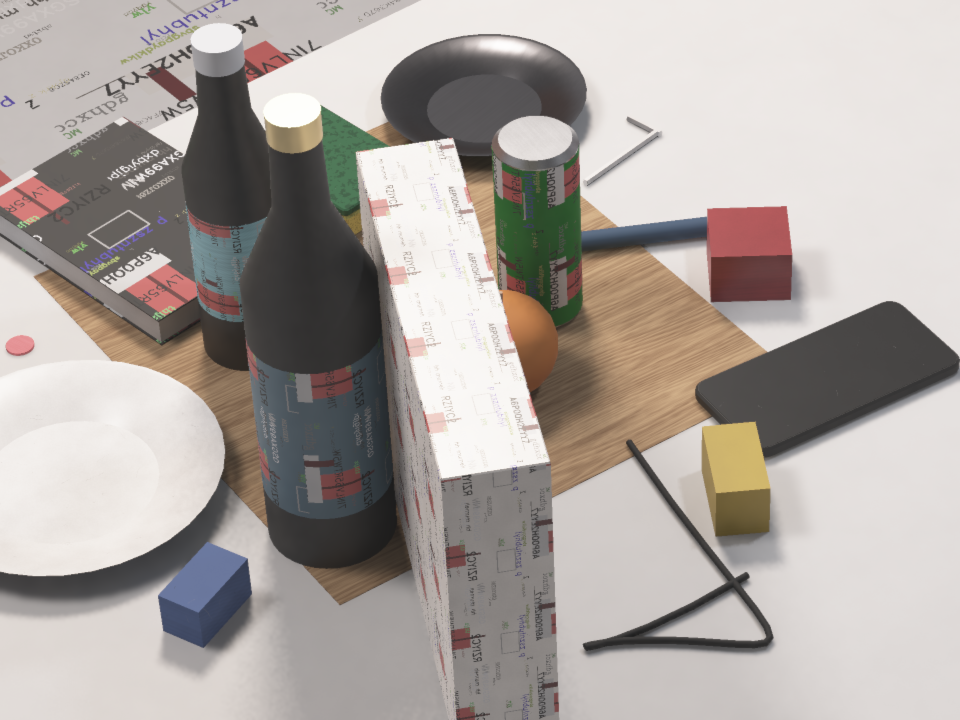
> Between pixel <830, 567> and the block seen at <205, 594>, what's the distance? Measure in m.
0.36 m
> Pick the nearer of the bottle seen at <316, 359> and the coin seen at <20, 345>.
The bottle
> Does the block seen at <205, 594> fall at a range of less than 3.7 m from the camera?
Yes
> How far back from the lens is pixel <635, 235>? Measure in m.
2.00 m
